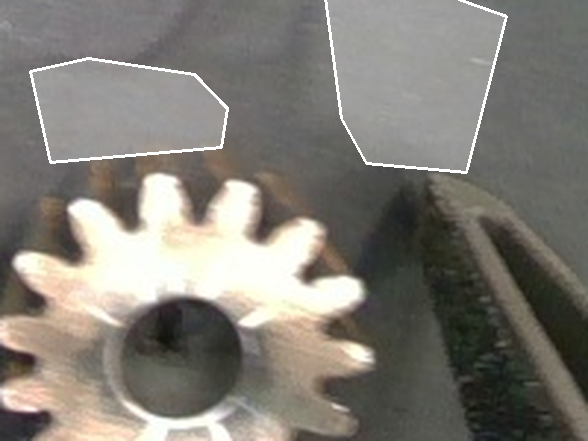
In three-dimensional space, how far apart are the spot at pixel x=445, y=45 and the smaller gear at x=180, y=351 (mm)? About 51 millimetres
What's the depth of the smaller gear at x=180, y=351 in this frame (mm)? About 111 millimetres
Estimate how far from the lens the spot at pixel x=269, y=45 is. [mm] About 123 millimetres
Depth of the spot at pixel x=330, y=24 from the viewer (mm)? About 124 millimetres
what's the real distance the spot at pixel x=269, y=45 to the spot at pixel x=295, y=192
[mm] About 19 millimetres
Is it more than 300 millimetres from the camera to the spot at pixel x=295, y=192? No
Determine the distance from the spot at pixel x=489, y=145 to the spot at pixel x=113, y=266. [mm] About 56 millimetres
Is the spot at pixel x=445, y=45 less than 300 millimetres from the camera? Yes
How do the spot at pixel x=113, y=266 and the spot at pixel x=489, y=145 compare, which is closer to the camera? The spot at pixel x=113, y=266
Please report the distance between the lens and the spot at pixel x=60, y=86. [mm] About 119 millimetres
